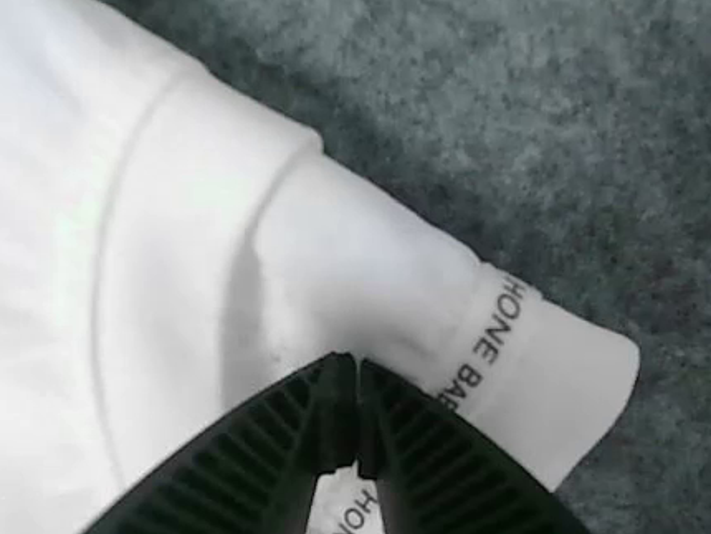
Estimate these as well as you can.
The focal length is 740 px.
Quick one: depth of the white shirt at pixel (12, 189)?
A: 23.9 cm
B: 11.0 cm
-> B: 11.0 cm
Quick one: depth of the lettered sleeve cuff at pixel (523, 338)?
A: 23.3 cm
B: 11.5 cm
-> B: 11.5 cm
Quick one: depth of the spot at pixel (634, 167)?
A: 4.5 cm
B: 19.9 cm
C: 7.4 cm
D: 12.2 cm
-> D: 12.2 cm
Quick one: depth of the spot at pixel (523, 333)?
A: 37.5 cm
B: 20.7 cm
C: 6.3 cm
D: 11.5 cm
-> D: 11.5 cm
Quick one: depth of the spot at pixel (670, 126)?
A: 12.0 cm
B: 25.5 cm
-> A: 12.0 cm
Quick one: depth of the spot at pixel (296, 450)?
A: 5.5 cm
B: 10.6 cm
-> B: 10.6 cm
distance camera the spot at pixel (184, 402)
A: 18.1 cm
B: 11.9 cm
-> B: 11.9 cm
